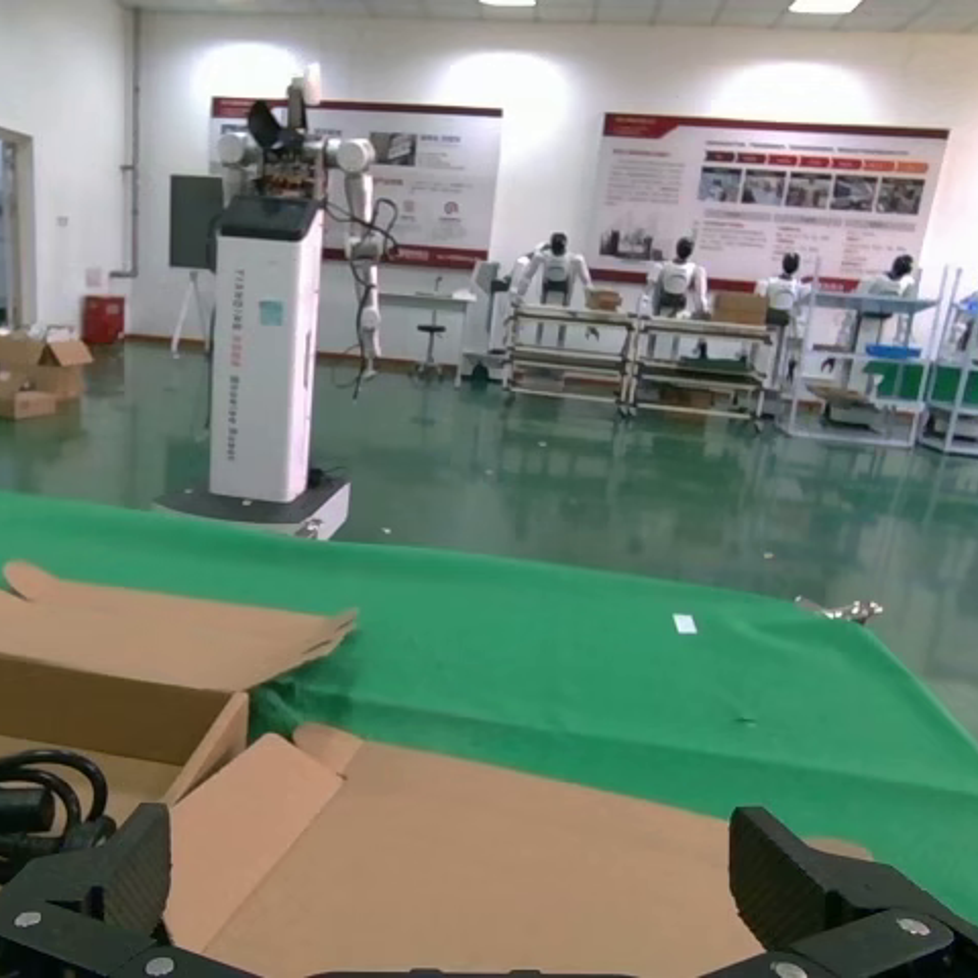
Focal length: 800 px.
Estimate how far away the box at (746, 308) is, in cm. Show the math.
Physical span ≈ 36.7 cm
Edges: (715, 305), (767, 311)
Span in the image = √((767 - 715)² + (311 - 305)²) = 52 px
Distance = focal length · physical span / span in the image = 800 · 36.7 / 52 = 564.6 cm
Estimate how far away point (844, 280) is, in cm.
607.0
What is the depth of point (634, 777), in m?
0.48
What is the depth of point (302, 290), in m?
2.52
